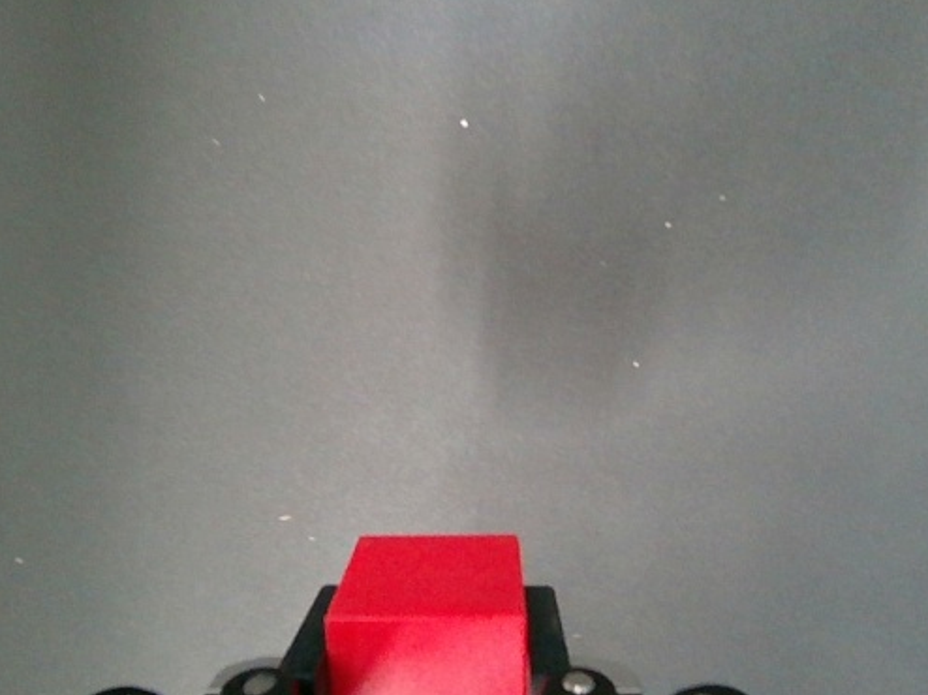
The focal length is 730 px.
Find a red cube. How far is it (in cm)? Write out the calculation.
Pixel: (423, 652)
Edge pixels: (327, 662), (528, 662)
Apparent size = 528 - 327 = 201 px
Actual size ≈ 3.5 cm
Distance from the camera = focal length · actual size / apparent size = 730 · 3.5 / 201 = 12.7 cm
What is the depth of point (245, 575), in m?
0.262
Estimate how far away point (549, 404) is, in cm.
24.0
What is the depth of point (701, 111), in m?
0.216
